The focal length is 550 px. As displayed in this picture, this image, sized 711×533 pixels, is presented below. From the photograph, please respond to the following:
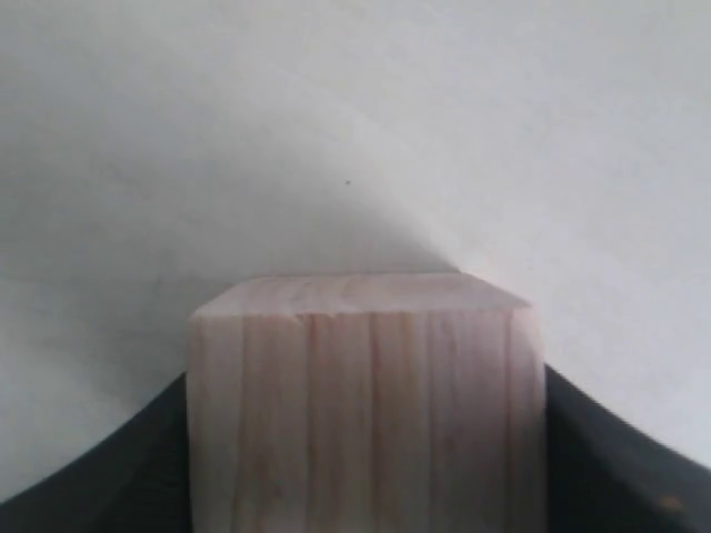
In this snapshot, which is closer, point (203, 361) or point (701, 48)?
point (203, 361)

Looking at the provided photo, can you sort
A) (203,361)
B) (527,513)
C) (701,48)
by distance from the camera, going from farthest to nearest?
(701,48) > (203,361) > (527,513)

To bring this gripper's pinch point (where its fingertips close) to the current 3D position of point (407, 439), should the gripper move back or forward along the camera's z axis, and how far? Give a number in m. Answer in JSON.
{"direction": "back", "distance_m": 0.035}

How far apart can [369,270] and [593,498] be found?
0.092 meters

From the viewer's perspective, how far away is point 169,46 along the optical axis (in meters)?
0.147

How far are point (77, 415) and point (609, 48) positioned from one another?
6.93 inches

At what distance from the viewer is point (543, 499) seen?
0.217 feet

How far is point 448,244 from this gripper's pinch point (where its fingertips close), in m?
0.052

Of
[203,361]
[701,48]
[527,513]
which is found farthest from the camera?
[701,48]

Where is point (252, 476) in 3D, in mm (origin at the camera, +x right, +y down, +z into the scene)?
(-15, 34, 80)

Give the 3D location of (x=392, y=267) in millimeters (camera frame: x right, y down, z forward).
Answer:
(11, 6, 151)

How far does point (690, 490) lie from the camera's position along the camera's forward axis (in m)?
0.064

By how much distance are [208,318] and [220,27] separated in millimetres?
94

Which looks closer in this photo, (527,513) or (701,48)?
(527,513)

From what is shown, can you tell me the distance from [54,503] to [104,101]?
11.2 cm

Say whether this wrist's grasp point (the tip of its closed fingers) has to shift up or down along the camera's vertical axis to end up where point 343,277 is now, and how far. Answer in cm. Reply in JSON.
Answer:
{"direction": "up", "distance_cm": 2.5}

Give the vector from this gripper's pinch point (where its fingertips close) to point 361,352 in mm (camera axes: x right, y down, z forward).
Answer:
(0, -17, -34)

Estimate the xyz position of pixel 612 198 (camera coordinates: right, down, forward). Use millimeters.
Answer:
(71, -13, 150)

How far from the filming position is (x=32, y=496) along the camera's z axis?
0.068m

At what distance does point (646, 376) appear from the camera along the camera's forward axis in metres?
0.153

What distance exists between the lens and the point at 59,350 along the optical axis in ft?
0.497

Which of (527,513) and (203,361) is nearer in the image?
(527,513)

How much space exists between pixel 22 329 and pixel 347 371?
0.111 m

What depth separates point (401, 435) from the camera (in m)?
0.085

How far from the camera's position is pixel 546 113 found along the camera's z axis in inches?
5.86

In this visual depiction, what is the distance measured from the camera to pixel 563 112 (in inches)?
5.86
